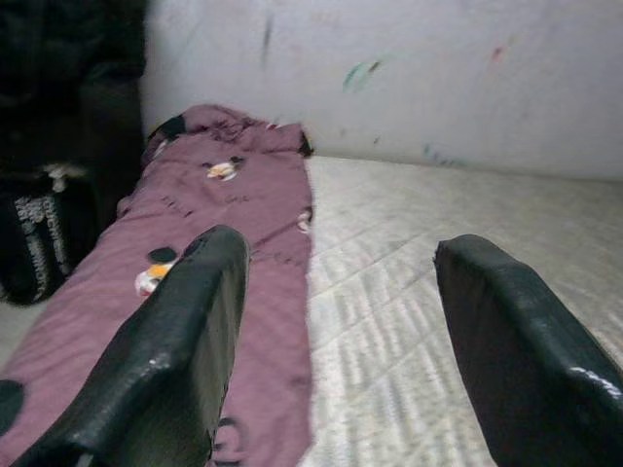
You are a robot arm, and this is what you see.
Between pixel <494, 450> and the blanket at pixel <233, 213>, the nearer to the camera turns out to be pixel <494, 450>.
Along the camera's viewing axis, pixel <309, 362> is 55.8 cm out.
Depth-wise, of pixel <514, 299> and pixel <300, 201>, the nearer is pixel <514, 299>.
In the comparison between pixel <420, 399> and pixel <243, 162>, the closer to the camera is pixel <420, 399>.
The actual distance between pixel <514, 299> and the blanket at pixel <233, 213> is close to 84.1 cm.
Measured point to point, pixel <420, 399> and pixel <243, 162> are 77.7 cm apart.
The distance separating pixel <459, 366> and pixel <494, 450> is roughly 1.9 cm.
Along the camera's viewing axis, pixel <459, 366> is 8.9 cm out.
